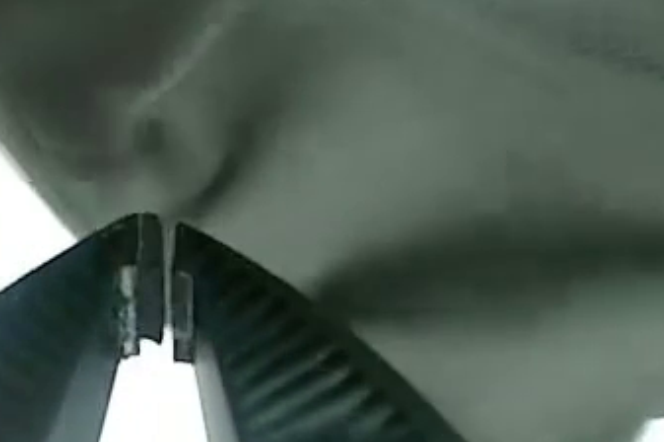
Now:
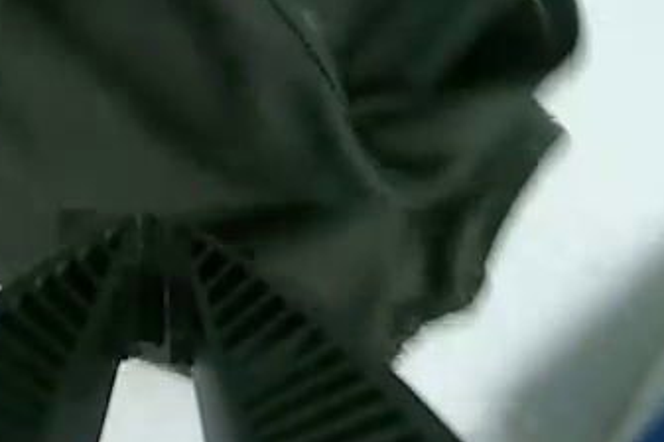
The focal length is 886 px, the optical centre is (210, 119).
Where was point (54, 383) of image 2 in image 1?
on the gripper
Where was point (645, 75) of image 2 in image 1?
out of view
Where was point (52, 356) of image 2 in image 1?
on the gripper
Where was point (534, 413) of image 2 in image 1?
out of view
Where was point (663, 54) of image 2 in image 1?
out of view
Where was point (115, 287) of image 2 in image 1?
on the gripper
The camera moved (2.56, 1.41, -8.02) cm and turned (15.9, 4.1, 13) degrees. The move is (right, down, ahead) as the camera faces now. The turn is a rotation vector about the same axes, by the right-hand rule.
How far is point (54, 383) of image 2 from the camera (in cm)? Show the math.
Same point in image 1: it moves with the camera, so can't triangulate
Estimated depth ≈ 9.8 cm
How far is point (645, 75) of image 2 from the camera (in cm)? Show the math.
Same point in image 1: out of view, so can't triangulate
Estimated depth ≈ 23.7 cm
